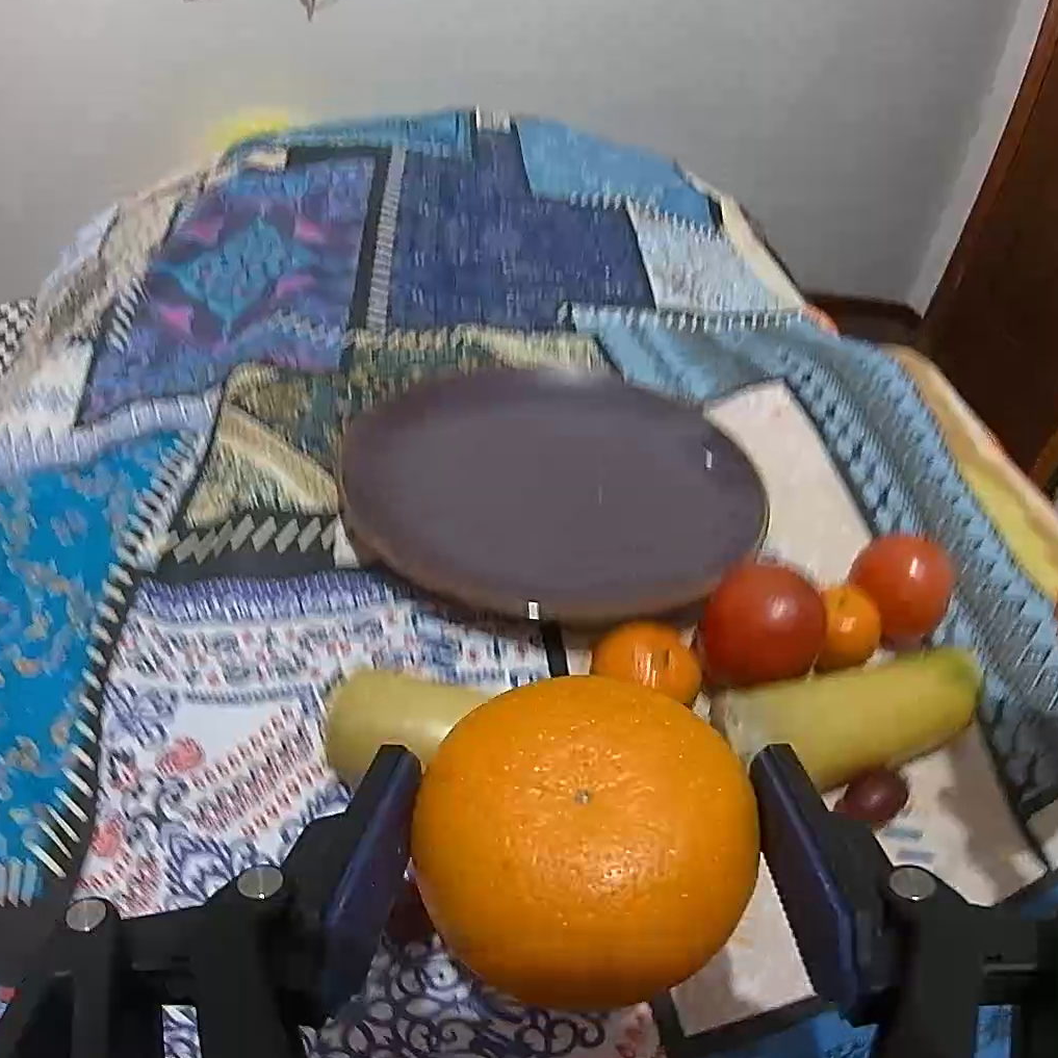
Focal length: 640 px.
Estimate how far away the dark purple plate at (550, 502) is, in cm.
27.8
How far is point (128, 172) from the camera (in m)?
0.822
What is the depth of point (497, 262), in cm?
43.5
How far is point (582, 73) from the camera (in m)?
1.075
